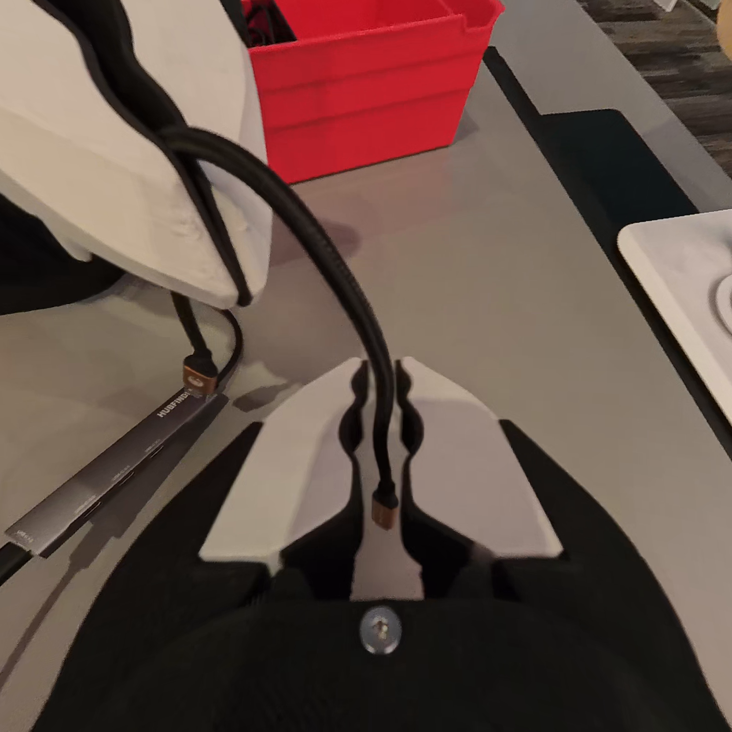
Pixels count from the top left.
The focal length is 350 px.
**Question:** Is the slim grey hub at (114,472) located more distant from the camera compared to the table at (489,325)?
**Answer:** No

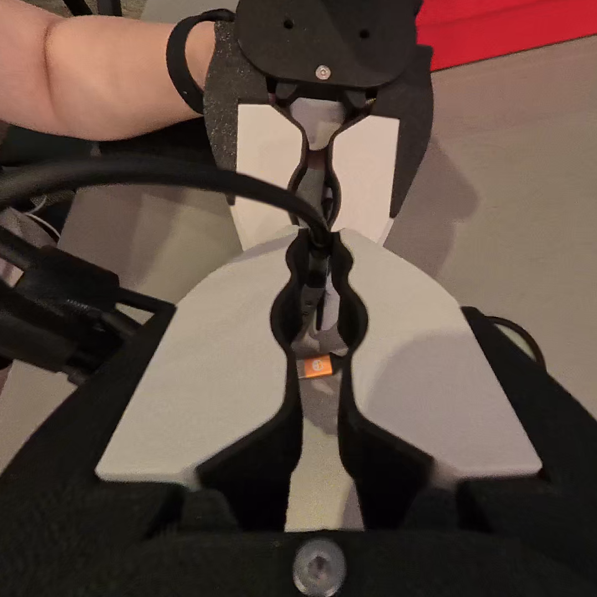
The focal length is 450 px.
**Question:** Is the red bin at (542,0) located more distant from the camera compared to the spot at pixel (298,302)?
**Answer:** Yes

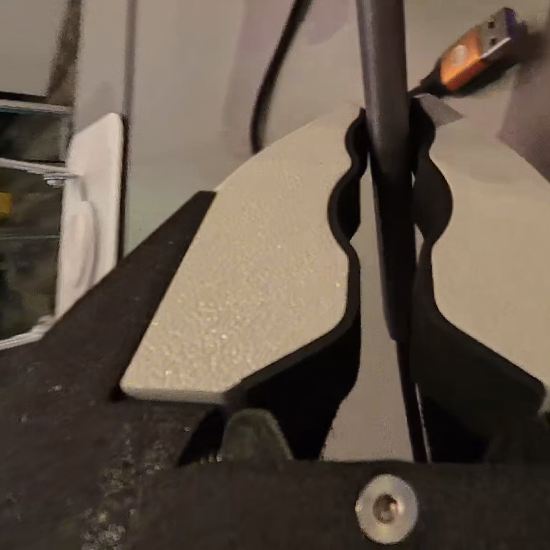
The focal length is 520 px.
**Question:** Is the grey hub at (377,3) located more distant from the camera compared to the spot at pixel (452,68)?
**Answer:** No

